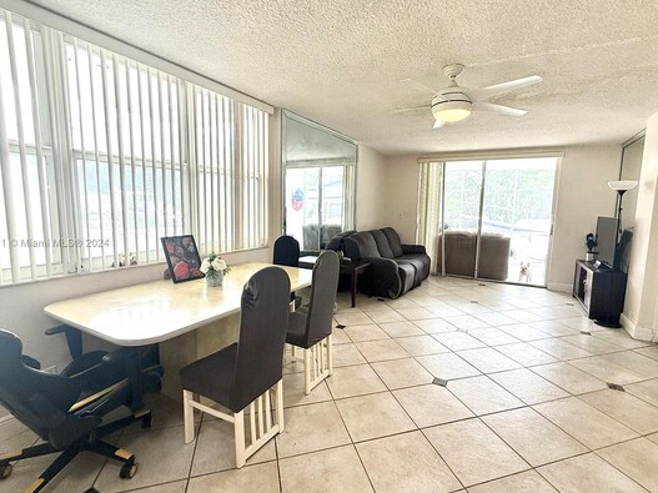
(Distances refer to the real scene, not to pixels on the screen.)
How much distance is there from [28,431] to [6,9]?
2.43m

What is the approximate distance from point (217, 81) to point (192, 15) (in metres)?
1.07

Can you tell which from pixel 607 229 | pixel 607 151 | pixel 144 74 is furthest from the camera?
pixel 607 151

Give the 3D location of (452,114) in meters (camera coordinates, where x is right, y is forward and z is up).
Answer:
(0.95, 2.30, 1.01)

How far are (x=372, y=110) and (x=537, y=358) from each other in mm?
3107

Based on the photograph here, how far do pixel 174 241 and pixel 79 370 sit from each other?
111cm

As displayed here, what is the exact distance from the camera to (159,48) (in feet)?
7.70

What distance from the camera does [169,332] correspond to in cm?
158

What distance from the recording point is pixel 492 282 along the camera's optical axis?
5820 mm

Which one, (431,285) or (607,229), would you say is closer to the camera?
(607,229)

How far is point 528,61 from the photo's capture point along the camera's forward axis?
218 centimetres

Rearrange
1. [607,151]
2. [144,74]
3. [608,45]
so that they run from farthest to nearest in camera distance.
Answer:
[607,151]
[144,74]
[608,45]

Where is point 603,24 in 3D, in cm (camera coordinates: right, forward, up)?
(160, 169, 129)

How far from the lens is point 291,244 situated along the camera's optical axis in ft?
11.2

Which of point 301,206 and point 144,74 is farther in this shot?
point 301,206

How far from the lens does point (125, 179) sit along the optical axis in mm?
2405

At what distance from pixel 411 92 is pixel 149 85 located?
2.26 metres

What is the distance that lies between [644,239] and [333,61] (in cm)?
374

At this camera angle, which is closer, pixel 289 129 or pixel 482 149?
pixel 289 129

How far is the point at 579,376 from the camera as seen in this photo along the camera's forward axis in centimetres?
252

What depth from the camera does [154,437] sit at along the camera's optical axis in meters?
1.92

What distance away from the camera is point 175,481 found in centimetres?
162

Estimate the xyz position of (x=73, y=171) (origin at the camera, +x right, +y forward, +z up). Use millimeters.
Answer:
(-1647, 2125, 488)
